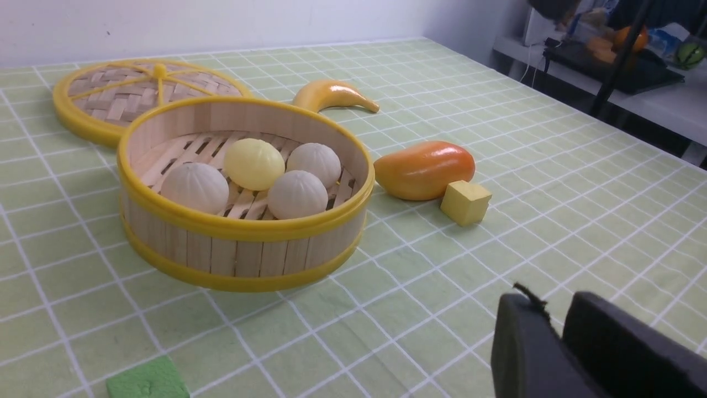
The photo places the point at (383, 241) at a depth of 19 inches.
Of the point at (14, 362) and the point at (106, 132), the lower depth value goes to the point at (14, 362).
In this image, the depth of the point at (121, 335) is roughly 13 inches.
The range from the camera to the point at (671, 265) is 21 inches.
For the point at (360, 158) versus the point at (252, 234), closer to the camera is the point at (252, 234).
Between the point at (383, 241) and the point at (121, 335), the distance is 9 inches.
